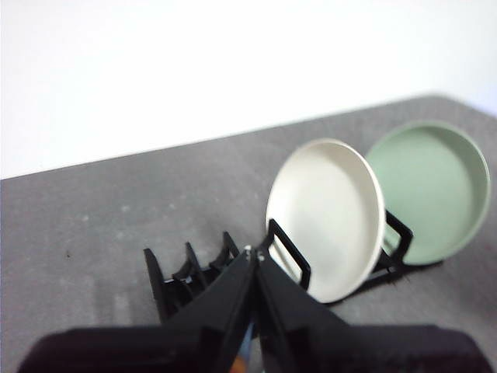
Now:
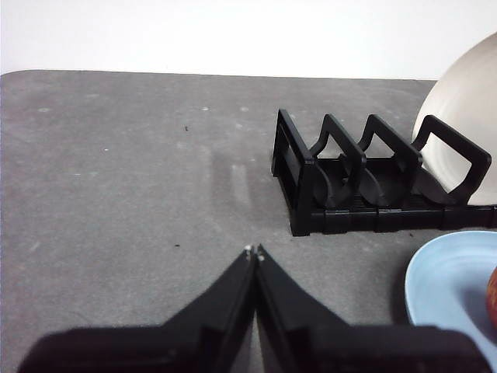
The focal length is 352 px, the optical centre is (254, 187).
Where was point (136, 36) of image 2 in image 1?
[0, 145]
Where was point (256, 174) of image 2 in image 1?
[138, 300]
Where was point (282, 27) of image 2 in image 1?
[149, 108]
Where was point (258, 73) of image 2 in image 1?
[138, 149]
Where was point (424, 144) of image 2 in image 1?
[272, 241]
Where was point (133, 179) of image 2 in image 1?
[21, 343]
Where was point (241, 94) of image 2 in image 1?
[122, 185]
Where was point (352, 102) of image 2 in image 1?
[226, 172]
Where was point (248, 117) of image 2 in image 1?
[129, 220]
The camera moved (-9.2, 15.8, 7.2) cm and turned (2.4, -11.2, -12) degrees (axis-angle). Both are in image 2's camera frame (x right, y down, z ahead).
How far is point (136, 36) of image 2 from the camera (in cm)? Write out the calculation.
Match in image 1: (0, 145)
Lens distortion: small
Corrected for the turn = (0, 145) rotated by (-2.4, 11.2, 12) degrees = (104, 124)
Shift in y = 124 − 36 = 88 px
Pixels from centre = 124 − 187 = -63 px
Depth = (focal length × move down − pixels from centre × move ahead) / shift = (352 × 15.8 − (-63) × 7.2) / 88 = (5561.6 − (-453.6)) / 88 = 6015.2 / 88 = 68.4 cm
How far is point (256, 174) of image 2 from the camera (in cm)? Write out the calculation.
Match in image 1: (138, 300)
Lens distortion: small
Corrected for the turn = (138, 300) rotated by (-2.4, 11.2, 12) degrees = (188, 292)
Shift in y = 292 − 174 = 118 px
Pixels from centre = 292 − 187 = 105 px
Depth = (focal length × move down − pixels from centre × move ahead) / shift = (352 × 15.8 − 105 × 7.2) / 118 = (5561.6 − 756) / 118 = 4805.6 / 118 = 40.7 cm
